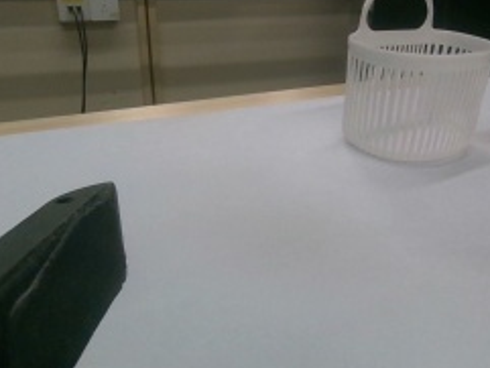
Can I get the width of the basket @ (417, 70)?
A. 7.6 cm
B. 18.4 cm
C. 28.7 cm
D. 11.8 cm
D

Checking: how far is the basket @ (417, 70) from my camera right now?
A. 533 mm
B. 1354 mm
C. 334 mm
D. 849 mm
C

